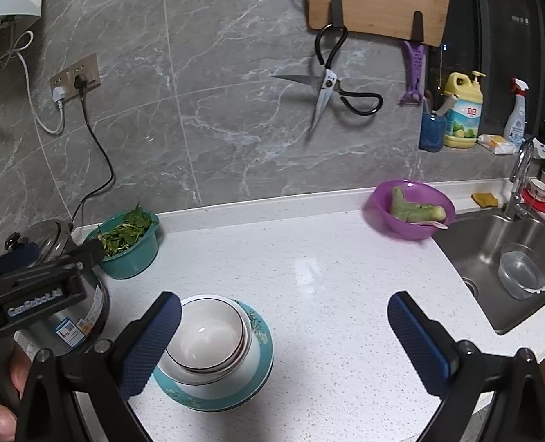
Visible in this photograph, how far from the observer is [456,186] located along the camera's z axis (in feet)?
2.085

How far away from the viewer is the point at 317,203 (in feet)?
2.085

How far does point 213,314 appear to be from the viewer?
34.7 centimetres

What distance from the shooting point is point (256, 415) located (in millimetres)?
278

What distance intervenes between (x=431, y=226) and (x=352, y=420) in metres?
0.419

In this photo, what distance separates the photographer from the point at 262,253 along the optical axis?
56.1 centimetres

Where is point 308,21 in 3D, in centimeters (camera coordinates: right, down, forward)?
(6.9, -41.2, 39.2)

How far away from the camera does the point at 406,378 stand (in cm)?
28.7

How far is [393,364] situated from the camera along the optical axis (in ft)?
1.024

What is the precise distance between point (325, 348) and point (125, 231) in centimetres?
51.0

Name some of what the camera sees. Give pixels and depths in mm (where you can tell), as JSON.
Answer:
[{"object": "teal plate", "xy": [265, 351], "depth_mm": 349}, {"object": "sink", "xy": [484, 248], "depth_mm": 673}, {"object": "bowl", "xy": [205, 339]}]

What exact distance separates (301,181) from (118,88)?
0.503 m

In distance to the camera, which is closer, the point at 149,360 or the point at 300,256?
the point at 149,360

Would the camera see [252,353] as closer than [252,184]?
Yes

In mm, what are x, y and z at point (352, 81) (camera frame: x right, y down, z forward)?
(172, -309, 473)

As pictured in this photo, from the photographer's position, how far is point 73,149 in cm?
49.4

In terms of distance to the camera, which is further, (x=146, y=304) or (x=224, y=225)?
(x=224, y=225)

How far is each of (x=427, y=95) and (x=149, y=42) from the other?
0.667 metres
